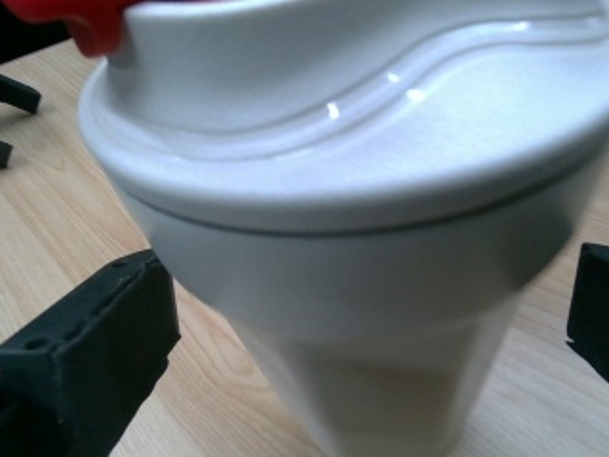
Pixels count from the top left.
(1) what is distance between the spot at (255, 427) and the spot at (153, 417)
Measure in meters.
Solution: 0.045
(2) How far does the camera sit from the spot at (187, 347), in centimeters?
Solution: 19.9
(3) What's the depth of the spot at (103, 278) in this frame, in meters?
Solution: 0.072
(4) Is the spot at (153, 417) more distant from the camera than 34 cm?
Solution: Nope.
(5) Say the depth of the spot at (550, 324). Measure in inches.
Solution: 6.9
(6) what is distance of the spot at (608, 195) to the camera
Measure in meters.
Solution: 0.219
